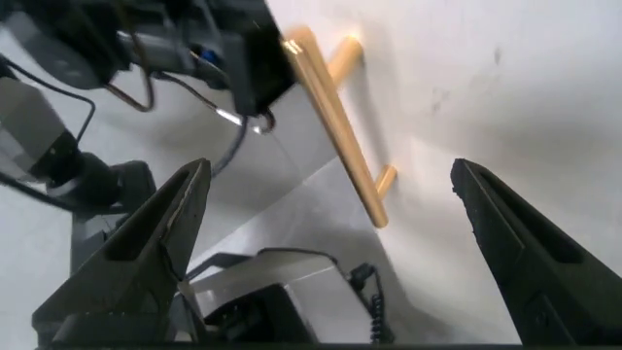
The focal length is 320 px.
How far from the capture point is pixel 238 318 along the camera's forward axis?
759 mm

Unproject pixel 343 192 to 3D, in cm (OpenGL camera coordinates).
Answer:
(9.2, -5.0, -89.1)

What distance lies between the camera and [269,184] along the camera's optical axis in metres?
0.948

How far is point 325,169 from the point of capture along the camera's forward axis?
96.7 cm

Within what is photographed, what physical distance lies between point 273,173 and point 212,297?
36.4 cm

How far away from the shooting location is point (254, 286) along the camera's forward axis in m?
0.763

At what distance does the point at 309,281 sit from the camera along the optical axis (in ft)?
2.501

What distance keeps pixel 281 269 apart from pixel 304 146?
34.6 cm

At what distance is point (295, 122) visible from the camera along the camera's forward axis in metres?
0.841

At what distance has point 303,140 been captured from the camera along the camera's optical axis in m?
0.894

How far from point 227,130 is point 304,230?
34.5 centimetres

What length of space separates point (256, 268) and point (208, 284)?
12.0cm

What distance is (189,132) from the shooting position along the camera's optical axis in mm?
736

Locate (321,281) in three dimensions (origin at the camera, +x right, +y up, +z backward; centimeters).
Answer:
(2.5, -25.6, -76.3)

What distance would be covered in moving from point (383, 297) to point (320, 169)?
41.0 centimetres

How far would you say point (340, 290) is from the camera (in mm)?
758

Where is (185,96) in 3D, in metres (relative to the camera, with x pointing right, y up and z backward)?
(-0.271, 0.170, -0.683)

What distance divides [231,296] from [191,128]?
0.407 metres
